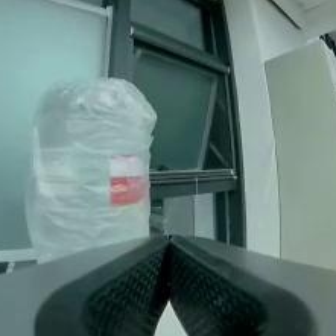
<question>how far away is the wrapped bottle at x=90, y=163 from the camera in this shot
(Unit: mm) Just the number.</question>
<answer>410</answer>
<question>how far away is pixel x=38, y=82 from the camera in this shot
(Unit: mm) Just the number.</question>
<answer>870</answer>
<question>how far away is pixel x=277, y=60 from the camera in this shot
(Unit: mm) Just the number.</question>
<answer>1315</answer>
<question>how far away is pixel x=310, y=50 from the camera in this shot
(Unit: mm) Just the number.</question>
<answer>1133</answer>
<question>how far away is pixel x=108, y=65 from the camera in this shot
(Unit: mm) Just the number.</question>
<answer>1039</answer>
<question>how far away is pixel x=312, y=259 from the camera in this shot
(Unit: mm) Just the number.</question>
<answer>1188</answer>
